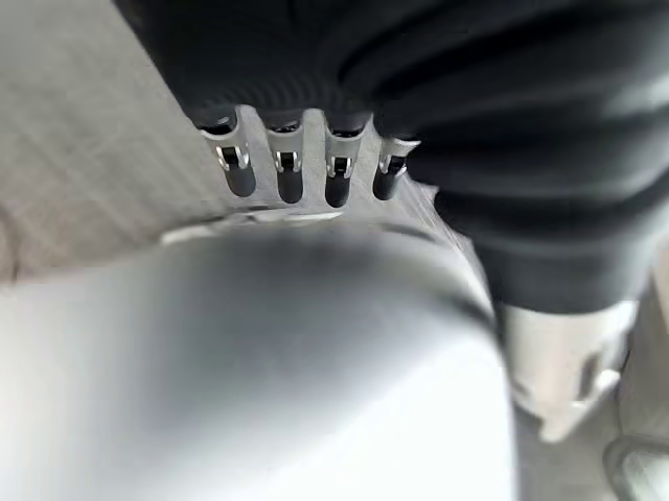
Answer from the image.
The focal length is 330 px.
Relative to the camera, the surface at column 316, row 307 sits at a depth of 121 mm.
From where the picture was taken, the surface at column 276, row 45 is about 60 mm away.
Measured point to point, the surface at column 122, row 70 and the surface at column 76, row 469 are 617 mm apart.
Relative to the camera, the surface at column 349, row 426 sits at a depth of 96 mm.
The estimated depth of the surface at column 116, row 435 from the camera is 92 mm.
